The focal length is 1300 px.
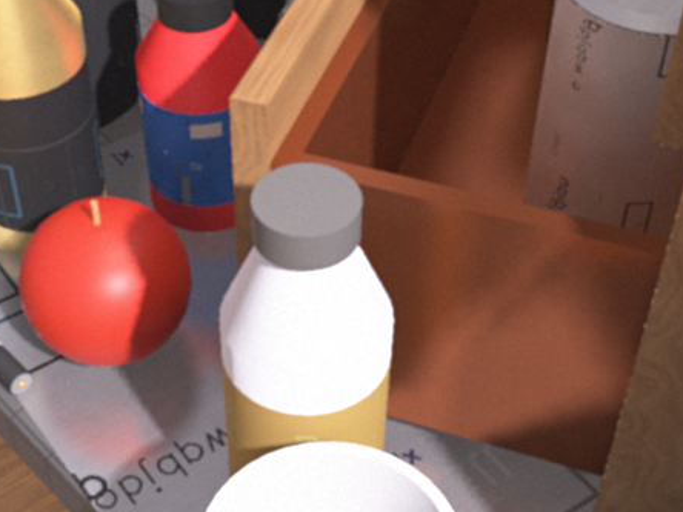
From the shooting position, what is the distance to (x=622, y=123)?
46.6 cm

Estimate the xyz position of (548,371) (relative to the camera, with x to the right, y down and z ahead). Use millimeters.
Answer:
(68, 38, 430)

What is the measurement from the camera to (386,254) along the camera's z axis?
1.373 feet

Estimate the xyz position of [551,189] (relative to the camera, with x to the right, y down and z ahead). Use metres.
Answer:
(0.080, -0.025, 0.505)

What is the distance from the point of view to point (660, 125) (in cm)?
35.0

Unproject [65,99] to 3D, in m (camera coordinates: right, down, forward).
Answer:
(-0.107, -0.061, 0.498)

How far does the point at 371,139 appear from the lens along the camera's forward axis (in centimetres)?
50.2

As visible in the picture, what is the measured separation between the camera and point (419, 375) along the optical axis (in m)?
0.453

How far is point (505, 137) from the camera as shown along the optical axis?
58.5 cm

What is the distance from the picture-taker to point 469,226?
39.9cm

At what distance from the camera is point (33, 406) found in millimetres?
487

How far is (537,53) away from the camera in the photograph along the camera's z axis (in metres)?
0.632

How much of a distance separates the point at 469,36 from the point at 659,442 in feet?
0.949
